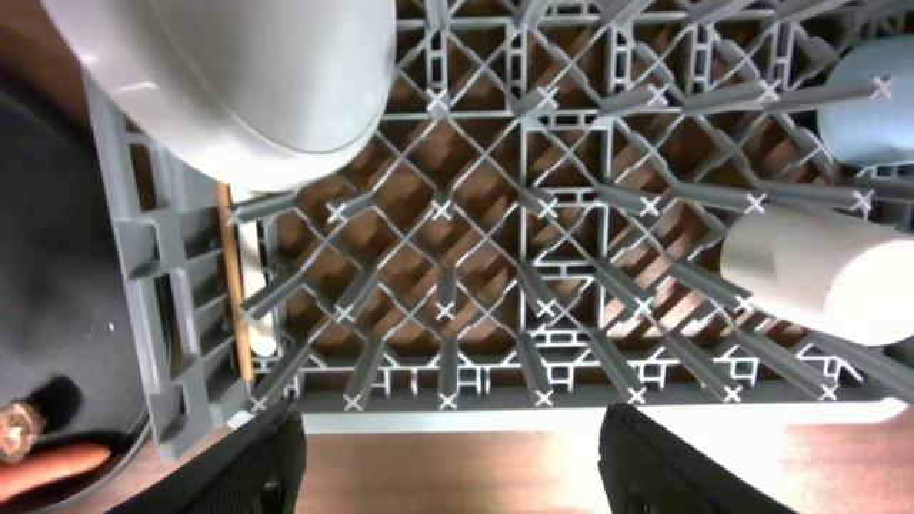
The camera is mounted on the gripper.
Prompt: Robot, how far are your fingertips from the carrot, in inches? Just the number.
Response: 16.2

